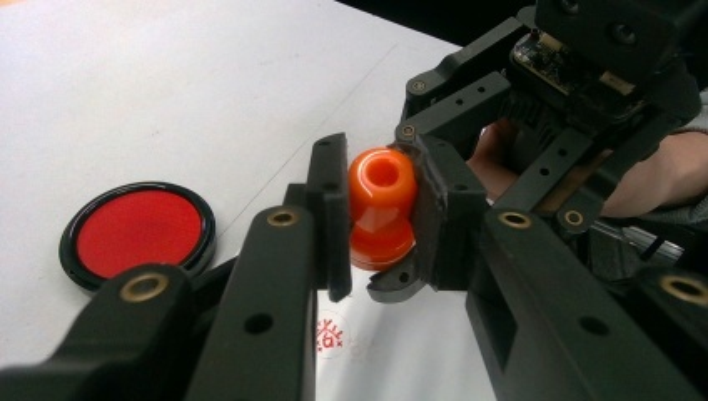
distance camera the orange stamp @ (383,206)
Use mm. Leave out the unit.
99

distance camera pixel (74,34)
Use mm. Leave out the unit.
301

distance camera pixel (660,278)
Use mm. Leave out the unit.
64

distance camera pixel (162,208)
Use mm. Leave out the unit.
192

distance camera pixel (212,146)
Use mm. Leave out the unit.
247

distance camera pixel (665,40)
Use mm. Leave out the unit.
95

